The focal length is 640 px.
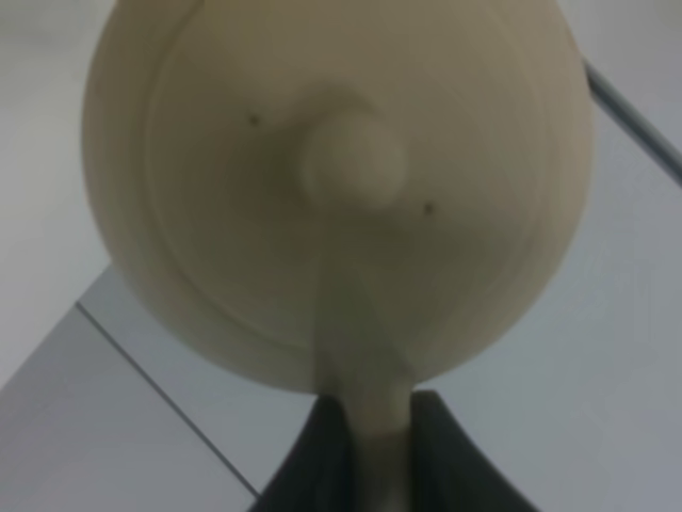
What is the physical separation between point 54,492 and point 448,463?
554 mm

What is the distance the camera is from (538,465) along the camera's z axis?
1.503ft

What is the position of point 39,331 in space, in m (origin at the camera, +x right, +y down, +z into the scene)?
(-0.213, 0.051, 0.461)

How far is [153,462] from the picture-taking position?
536mm

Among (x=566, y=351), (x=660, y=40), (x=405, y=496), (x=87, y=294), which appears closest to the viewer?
(x=405, y=496)

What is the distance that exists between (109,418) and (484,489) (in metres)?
0.507

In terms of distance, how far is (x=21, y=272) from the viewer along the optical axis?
34.9cm

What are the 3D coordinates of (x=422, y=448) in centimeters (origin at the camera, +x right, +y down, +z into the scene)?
(1.2, 2.8, 9.7)

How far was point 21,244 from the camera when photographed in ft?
1.052

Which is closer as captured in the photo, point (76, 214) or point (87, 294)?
point (76, 214)

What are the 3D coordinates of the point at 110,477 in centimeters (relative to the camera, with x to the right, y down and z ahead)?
(-19.2, 18.2, 54.3)

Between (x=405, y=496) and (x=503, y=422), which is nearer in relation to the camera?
(x=405, y=496)

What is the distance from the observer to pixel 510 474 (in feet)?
1.523

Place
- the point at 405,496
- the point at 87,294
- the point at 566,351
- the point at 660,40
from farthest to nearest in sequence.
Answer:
1. the point at 87,294
2. the point at 566,351
3. the point at 660,40
4. the point at 405,496

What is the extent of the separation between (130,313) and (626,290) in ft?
1.209

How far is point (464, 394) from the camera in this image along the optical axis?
0.455 m

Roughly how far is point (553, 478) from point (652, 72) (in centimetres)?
27.9

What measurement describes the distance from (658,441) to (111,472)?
0.422 m

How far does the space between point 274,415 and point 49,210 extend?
26.9cm

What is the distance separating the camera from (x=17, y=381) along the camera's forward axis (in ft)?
1.760

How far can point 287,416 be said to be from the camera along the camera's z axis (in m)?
0.517

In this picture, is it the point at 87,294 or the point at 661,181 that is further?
the point at 87,294

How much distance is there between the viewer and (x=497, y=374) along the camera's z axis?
44.7cm
